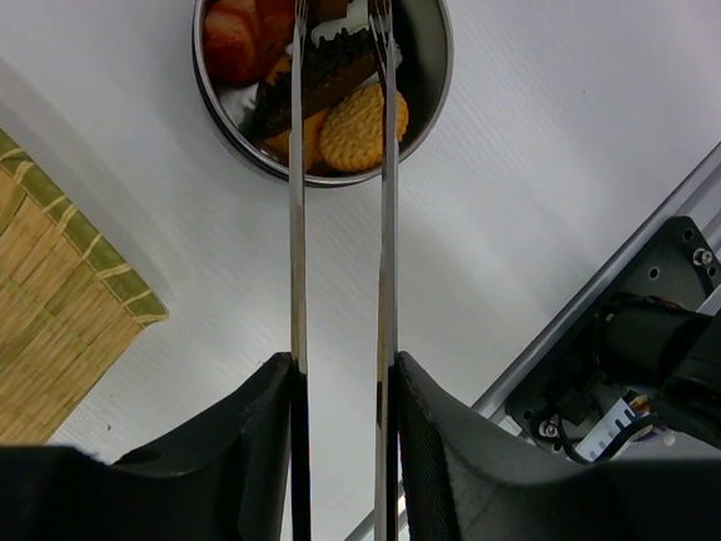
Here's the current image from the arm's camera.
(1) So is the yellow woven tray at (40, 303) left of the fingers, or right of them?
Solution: Relative to the gripper, the yellow woven tray at (40, 303) is on the left.
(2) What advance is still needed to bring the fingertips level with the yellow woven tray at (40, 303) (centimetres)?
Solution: The forward offset of the yellow woven tray at (40, 303) from the gripper's fingertips along the gripper's axis is 7 centimetres.
